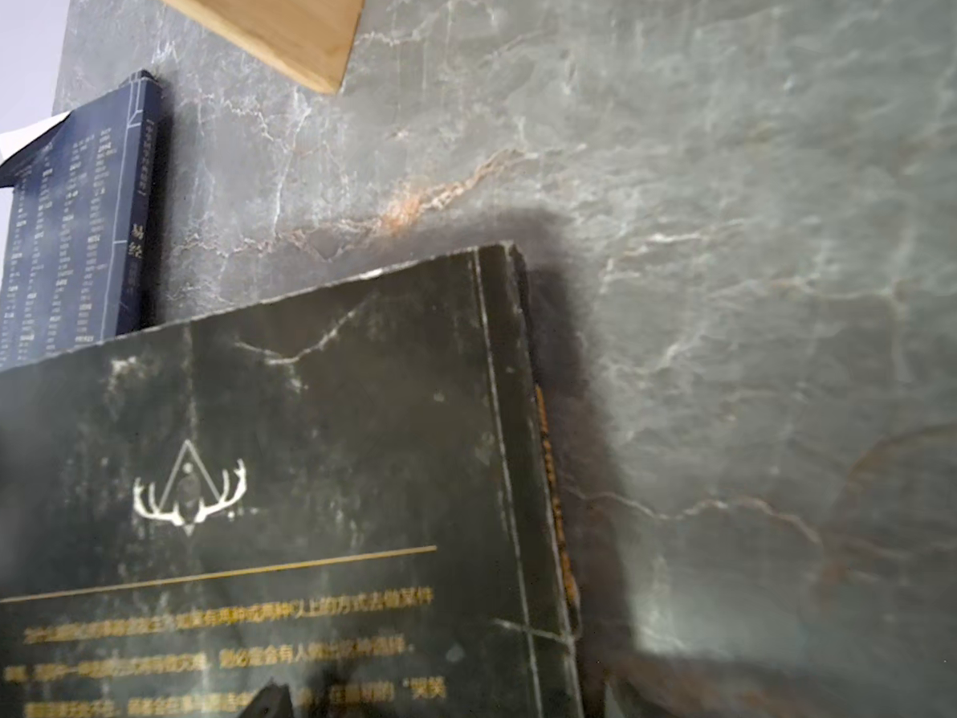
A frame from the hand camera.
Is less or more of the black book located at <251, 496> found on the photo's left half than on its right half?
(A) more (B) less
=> (A) more
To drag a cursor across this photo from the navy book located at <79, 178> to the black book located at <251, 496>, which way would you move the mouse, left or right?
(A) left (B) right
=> (B) right
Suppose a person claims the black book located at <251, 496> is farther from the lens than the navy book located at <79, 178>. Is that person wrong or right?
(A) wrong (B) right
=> (A) wrong
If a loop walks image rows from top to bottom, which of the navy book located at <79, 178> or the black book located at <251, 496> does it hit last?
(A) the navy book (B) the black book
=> (B) the black book
